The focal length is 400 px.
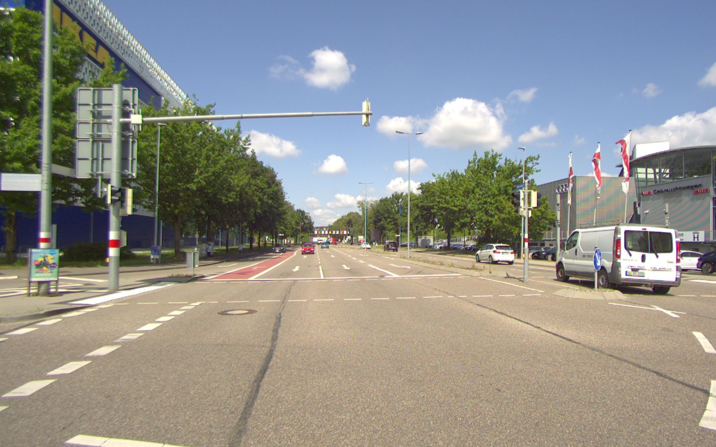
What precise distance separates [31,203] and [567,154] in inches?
1483

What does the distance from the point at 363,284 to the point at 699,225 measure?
1686 inches

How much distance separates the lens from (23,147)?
21.2 m

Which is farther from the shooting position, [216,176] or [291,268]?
[216,176]

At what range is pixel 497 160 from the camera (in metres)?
47.8

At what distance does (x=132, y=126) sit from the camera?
12887mm

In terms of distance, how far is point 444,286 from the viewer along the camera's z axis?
13.4 meters

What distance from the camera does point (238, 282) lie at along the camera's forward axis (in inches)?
627

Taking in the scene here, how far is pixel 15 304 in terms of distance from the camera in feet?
32.9

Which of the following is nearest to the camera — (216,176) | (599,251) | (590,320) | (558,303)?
(590,320)

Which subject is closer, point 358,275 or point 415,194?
point 358,275

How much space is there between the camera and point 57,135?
69.6 ft

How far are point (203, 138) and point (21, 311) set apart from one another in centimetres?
2685

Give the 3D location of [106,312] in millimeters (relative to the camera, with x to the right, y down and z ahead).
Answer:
(-5639, 1932, 8999)

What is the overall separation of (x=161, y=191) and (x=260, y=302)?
3015 centimetres

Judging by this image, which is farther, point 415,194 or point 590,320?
point 415,194

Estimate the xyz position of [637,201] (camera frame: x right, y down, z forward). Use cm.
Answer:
(3397, -255, 4782)

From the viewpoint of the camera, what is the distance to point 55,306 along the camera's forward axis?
9867 millimetres

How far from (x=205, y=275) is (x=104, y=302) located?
9563 mm

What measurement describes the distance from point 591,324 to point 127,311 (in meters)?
9.90

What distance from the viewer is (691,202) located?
40.9 m

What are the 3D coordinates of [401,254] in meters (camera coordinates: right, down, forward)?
(3.68, 2.57, 33.78)

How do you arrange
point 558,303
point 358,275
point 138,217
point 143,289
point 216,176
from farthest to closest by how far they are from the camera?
point 138,217 > point 216,176 > point 358,275 > point 143,289 > point 558,303
